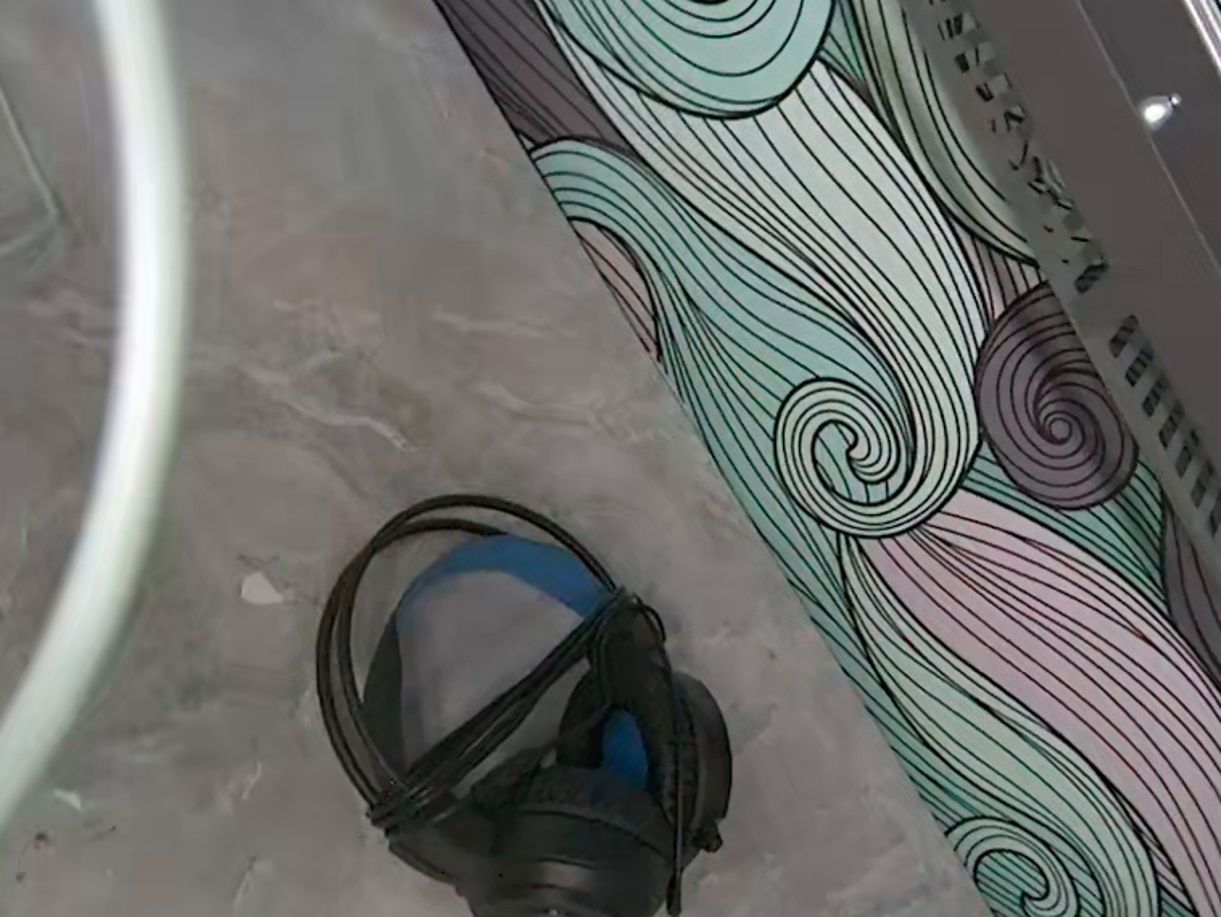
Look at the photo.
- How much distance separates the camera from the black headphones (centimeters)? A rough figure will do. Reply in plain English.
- Looking through the camera, the black headphones is about 49 cm away.
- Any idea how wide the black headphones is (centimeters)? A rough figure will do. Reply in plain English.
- The true width of the black headphones is 22 cm.
